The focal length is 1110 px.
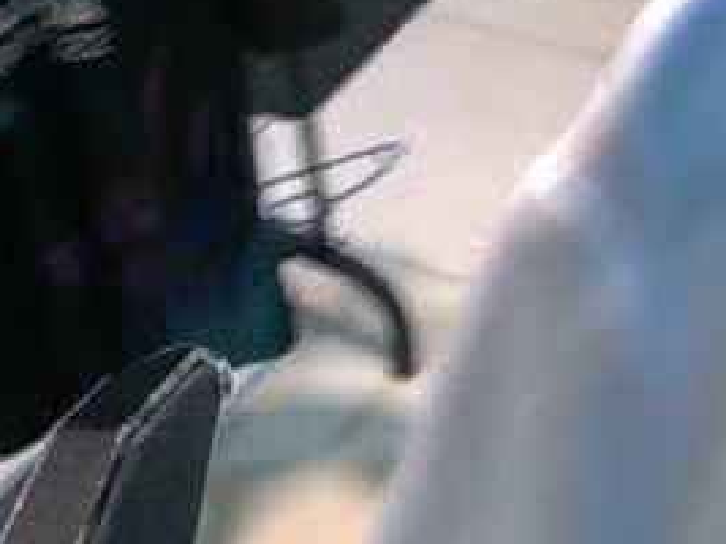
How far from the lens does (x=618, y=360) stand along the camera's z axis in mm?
143

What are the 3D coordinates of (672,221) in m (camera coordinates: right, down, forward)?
(0.039, -0.006, 0.136)

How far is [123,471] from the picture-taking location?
0.09m

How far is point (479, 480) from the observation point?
0.15 meters

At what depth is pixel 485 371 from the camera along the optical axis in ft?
0.48

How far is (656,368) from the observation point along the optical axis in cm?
14.5

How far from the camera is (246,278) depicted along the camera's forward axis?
3.065 ft

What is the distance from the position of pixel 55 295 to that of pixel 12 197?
0.10m

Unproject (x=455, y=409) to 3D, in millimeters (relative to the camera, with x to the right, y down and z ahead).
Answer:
(12, 18, 150)

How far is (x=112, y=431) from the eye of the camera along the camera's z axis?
9.1cm

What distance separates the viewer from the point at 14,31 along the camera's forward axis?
71.3cm

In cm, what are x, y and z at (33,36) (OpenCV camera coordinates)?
(-20.9, -15.1, 71.9)

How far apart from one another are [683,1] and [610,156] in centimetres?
2.2

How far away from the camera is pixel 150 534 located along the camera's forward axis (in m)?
0.09
